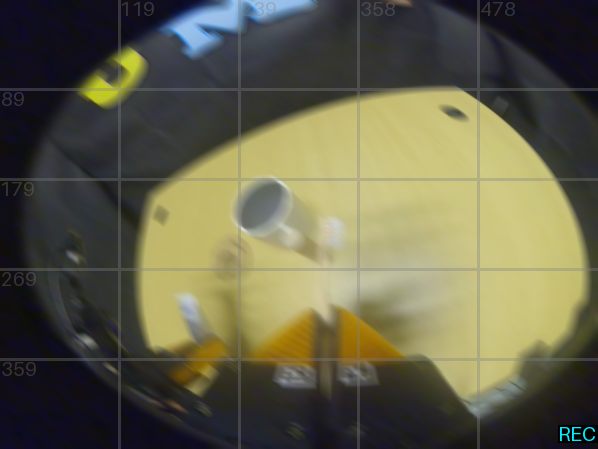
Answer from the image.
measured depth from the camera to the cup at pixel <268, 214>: 29 cm
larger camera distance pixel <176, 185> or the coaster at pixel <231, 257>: pixel <176, 185>
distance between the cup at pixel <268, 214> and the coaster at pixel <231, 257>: 14 cm
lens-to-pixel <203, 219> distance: 44 cm
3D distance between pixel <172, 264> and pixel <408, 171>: 55 cm
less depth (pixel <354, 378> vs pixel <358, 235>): pixel <354, 378>
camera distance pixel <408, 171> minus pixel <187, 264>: -9 cm
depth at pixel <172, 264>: 42 cm
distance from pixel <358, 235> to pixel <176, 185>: 59 cm
